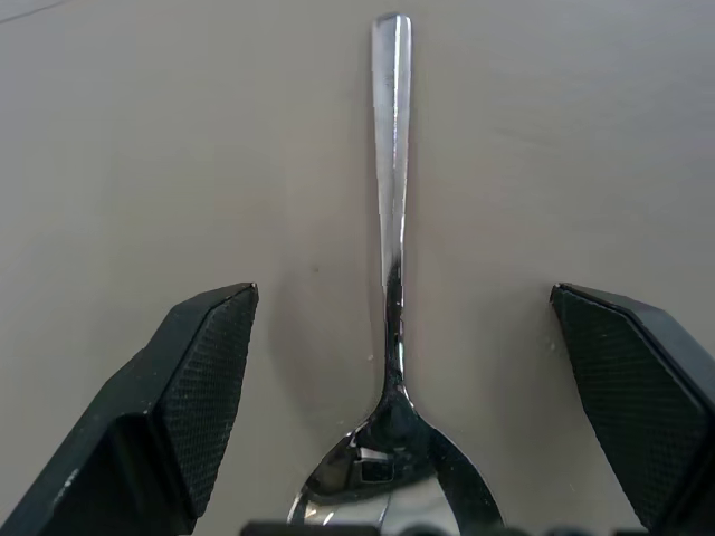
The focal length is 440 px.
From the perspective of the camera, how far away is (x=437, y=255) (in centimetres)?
10.5

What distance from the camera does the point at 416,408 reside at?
0.095 m

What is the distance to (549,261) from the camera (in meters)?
0.102

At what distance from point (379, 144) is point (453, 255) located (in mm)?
32

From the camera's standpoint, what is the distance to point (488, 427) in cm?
9.8

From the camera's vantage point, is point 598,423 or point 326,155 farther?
point 326,155

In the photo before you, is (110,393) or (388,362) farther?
(388,362)

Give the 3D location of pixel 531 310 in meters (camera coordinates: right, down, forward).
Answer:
(0.039, 0.010, 0.101)

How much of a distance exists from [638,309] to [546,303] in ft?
0.079

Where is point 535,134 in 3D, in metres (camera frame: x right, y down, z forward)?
(0.042, -0.032, 0.105)

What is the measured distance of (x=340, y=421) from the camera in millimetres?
105

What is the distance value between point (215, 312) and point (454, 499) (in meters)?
0.059

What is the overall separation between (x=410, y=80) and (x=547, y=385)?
8.1 centimetres

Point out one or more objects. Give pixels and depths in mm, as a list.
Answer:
- silver spoon (391, 223): 108 mm

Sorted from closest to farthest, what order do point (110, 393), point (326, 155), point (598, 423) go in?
point (110, 393) → point (598, 423) → point (326, 155)

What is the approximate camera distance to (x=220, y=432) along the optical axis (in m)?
0.078

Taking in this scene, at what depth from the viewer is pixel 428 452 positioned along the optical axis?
9.2 cm

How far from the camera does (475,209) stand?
0.345 ft
